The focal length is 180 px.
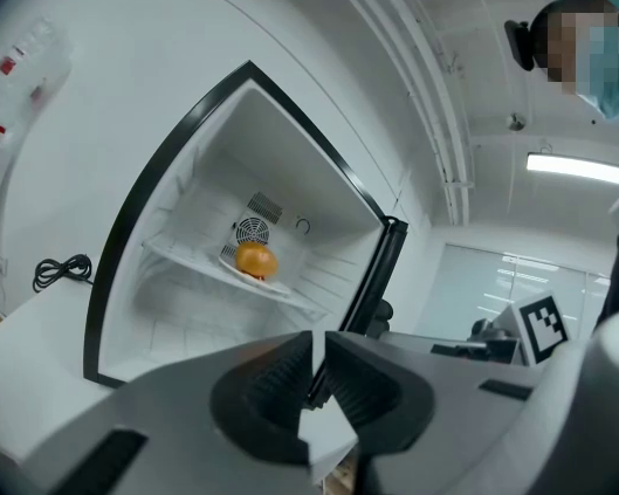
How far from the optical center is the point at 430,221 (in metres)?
2.424

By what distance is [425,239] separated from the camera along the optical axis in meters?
2.415

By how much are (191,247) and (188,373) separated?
35.4 centimetres

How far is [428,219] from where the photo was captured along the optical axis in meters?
2.378

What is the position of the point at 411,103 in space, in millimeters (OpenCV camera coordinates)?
(1022, -1492, 1340)

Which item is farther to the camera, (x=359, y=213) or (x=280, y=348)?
(x=359, y=213)

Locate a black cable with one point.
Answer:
(63, 272)

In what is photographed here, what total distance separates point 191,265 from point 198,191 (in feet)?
0.679

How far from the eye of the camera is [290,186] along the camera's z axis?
1.299 ft

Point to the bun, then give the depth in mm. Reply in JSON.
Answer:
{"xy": [255, 259], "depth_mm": 312}

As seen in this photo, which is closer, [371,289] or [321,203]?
[371,289]

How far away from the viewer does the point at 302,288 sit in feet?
1.557

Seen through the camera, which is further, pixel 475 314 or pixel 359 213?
pixel 475 314

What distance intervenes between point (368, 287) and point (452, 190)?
2.405m

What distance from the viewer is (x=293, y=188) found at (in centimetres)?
40.2

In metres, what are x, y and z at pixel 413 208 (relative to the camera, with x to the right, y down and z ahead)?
(1.292, -0.485, 1.959)

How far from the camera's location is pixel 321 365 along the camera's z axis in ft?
1.110

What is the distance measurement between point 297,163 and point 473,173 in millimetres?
2623

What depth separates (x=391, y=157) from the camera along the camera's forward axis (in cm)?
148.1
